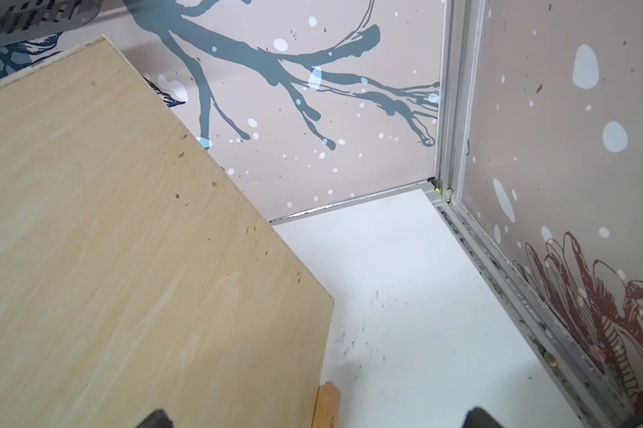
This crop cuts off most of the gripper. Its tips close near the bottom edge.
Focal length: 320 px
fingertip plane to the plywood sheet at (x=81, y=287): 8cm
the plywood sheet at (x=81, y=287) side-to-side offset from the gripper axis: left by 12cm
